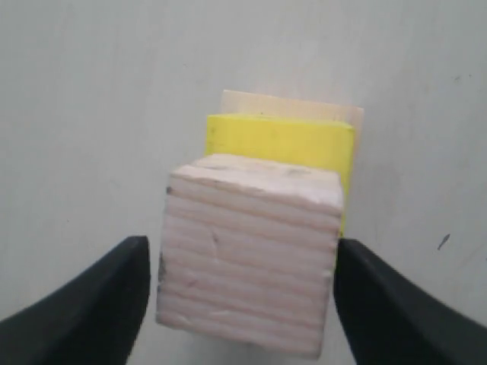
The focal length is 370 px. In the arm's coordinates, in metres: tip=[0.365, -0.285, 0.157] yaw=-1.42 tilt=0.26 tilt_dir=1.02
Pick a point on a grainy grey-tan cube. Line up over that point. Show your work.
Grainy grey-tan cube: pixel (248, 259)
Where the gripper would land: (247, 265)
Gap right in the image ≈ 0.004 m
Gap up in the image ≈ 0.011 m
Image right, in the arm's axes = (cos(yaw), sin(yaw)) = (cos(-1.42), sin(-1.42)) = (0.150, -0.989)
Image up, in the arm's axes = (-sin(yaw), cos(yaw)) = (0.989, 0.150)
Move = gap right * image right + gap up * image up = 0.004 * (0.150, -0.989) + 0.011 * (0.989, 0.150) = (0.011, -0.002) m
Target = tip + move = (0.365, -0.285) + (0.011, -0.002) = (0.376, -0.287) m
Length of the move = sqrt(0.011^2 + (-0.002)^2) = 0.011 m
Lined up before moving (within 0.02 m)? 0.011 < 0.02, so yes
